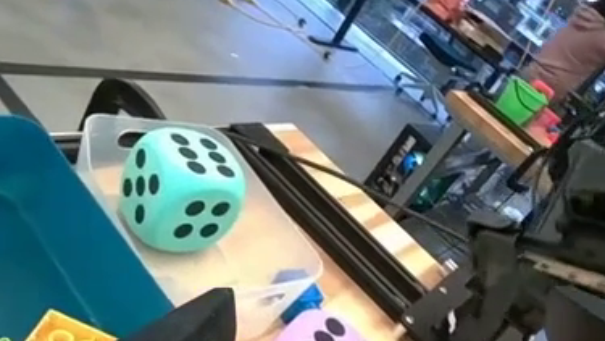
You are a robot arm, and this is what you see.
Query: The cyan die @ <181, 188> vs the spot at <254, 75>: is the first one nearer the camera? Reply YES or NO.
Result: YES
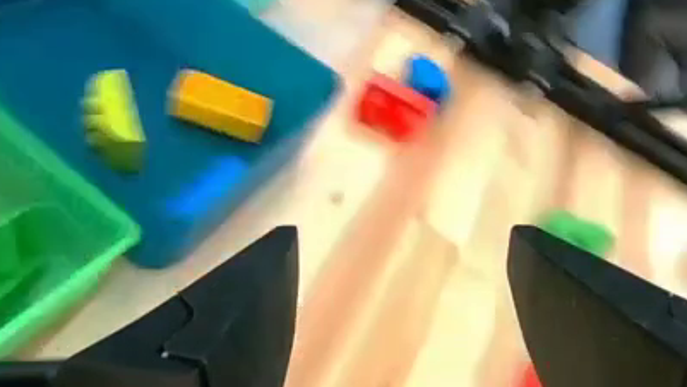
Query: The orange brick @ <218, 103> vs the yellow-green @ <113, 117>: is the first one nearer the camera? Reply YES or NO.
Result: NO
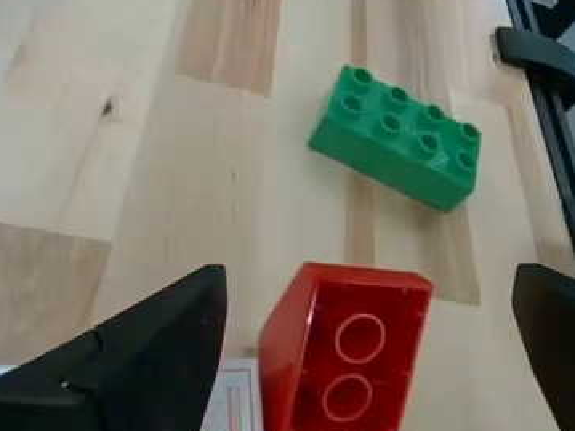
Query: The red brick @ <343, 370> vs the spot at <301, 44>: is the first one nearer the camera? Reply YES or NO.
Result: YES
